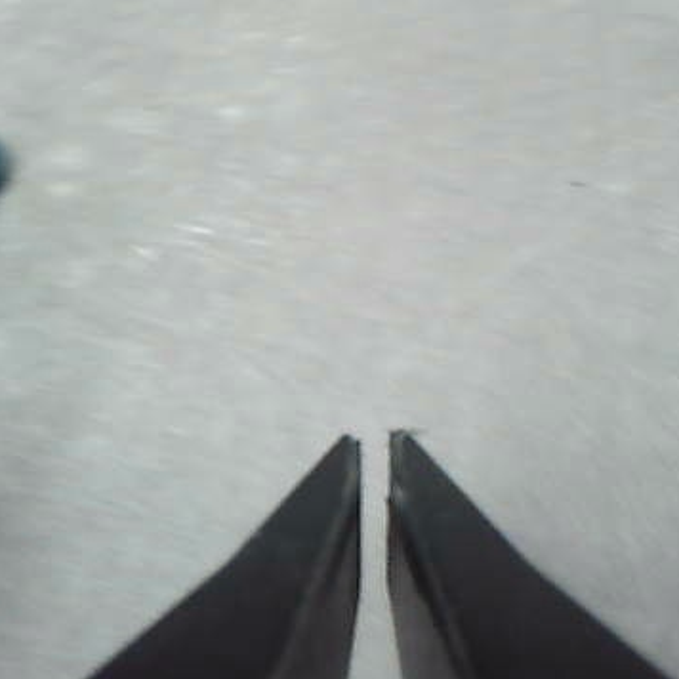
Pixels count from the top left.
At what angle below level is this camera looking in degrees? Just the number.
48
